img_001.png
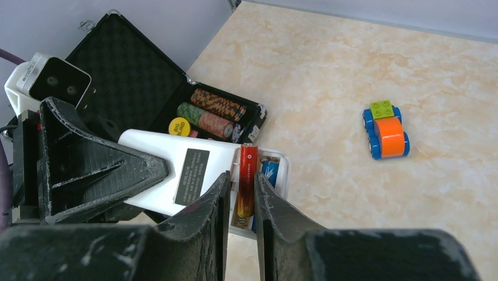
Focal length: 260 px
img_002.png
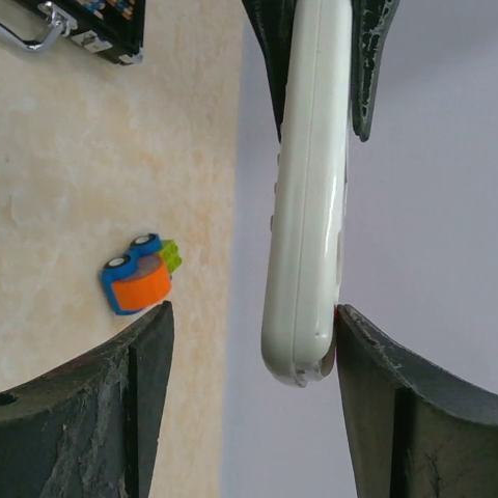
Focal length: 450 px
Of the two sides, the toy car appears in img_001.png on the right.
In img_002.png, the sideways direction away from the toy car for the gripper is right.
